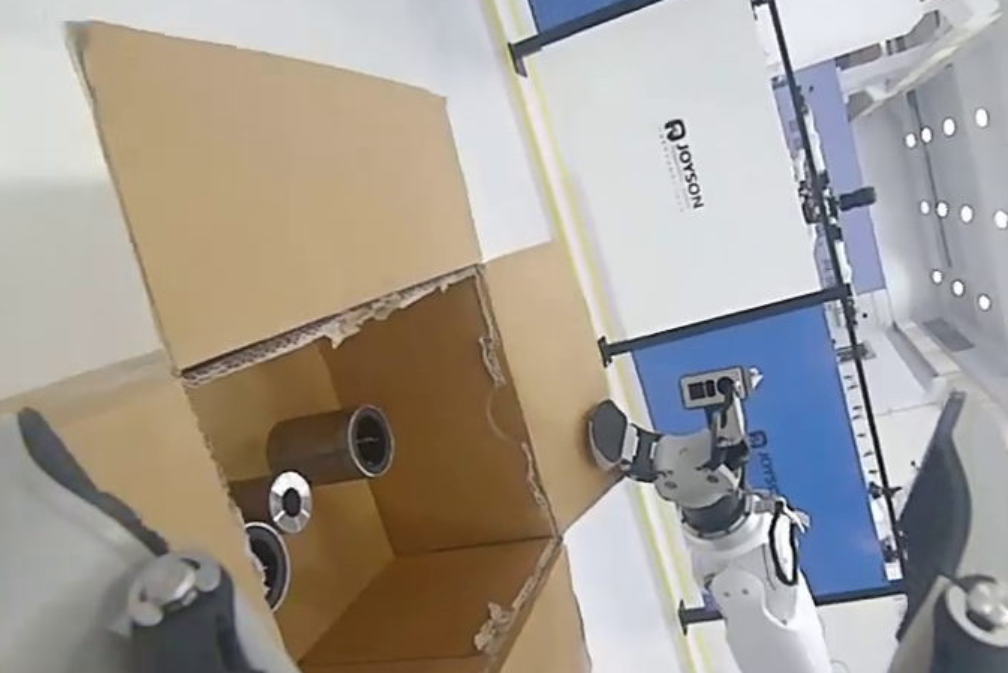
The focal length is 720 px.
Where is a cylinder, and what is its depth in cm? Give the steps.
Pixel: (334, 447)
Endpoints: (268, 460), (392, 437)
Span in pixels = √((392 − 268)² + (460 − 437)²) = 126 px
Actual span ≈ 8.3 cm
Distance = focal length × actual span / span in pixels = 720 × 8.3 / 126 = 47.4 cm
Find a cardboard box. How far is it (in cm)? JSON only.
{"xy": [294, 206], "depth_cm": 31.4}
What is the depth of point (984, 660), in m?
0.074
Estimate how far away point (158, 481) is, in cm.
23.4
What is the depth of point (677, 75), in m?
2.948
